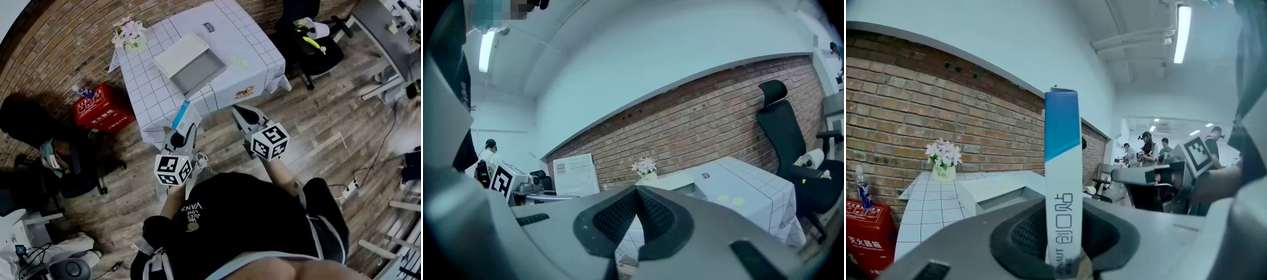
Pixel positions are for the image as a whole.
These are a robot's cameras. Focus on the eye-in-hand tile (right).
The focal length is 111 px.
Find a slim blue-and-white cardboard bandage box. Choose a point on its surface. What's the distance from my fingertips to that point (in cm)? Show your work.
Where the fingertips would meet: pixel (1065, 193), depth ~ 11.0 cm
Slim blue-and-white cardboard bandage box: pixel (1061, 168), depth ~ 8.1 cm
Ahead = object depth - fingertip depth = 8.1 - 11.0 = -2.9 cm
Right of the fingertips ~ -0.5 cm
Down from the fingertips ~ -3.4 cm
Straight-line distance = sqrt(ahead**2 + right**2 + down**2) = sqrt((-2.9)**2 + (-0.5)**2 + (-3.4)**2) = 4.5 cm
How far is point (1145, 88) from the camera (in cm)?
236.8
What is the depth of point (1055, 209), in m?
0.08
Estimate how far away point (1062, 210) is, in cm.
7.8
